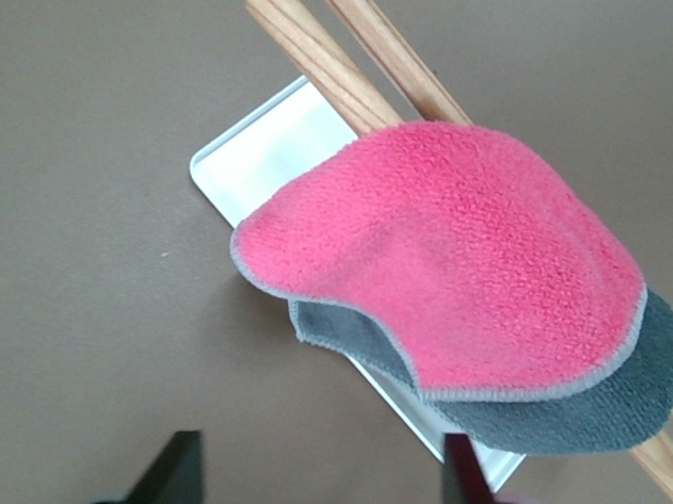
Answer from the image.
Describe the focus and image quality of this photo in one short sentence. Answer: The photo is a little soft and grainy, but the main objects are clear.
What's the z-distance of pixel [284, 411] from the camera (centimetres)? Round it. Answer: 29 cm
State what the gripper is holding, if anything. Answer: Nothing
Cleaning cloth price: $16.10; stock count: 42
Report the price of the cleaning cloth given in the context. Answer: $16.10
Find out if the pink-red towel at [457, 253] is farther than 8.5 cm from the camera
Reply YES or NO. Answer: YES
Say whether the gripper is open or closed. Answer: Open
